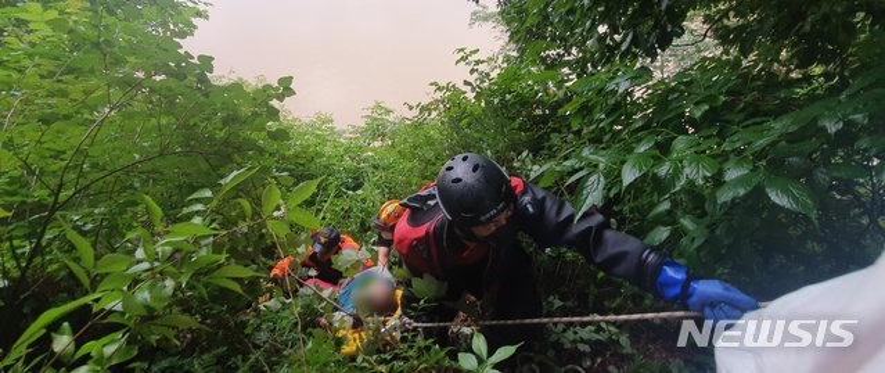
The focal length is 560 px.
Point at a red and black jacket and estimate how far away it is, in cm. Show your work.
Position in the image: (526, 218)
Edges: (394, 235), (662, 257)
Span in pixels = √((662 - 394)² + (257 - 235)²) = 269 px
Physical span ≈ 94.6 cm
Depth = focal length × physical span / span in pixels = 560 × 94.6 / 269 = 196.9 cm
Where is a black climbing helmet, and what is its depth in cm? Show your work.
Position in the image: (472, 190)
Edges: (436, 176), (511, 204)
Span in pixels = √((511 - 436)² + (204 - 176)²) = 80 px
Physical span ≈ 26.1 cm
Depth = focal length × physical span / span in pixels = 560 × 26.1 / 80 = 182.7 cm
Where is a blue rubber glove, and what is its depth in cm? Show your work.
Position in the image: (702, 294)
Edges: (658, 276), (756, 308)
Span in pixels = √((756 - 658)² + (308 - 276)²) = 103 px
Physical span ≈ 27.5 cm
Depth = focal length × physical span / span in pixels = 560 × 27.5 / 103 = 149.5 cm
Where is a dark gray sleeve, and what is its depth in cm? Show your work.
Position in the image: (587, 237)
Edges: (517, 197), (657, 275)
Span in pixels = √((657 - 517)² + (275 - 197)²) = 160 px
Physical span ≈ 51.7 cm
Depth = focal length × physical span / span in pixels = 560 × 51.7 / 160 = 180.9 cm
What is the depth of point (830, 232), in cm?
172.6
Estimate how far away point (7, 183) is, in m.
1.45
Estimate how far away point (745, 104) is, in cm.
165.6
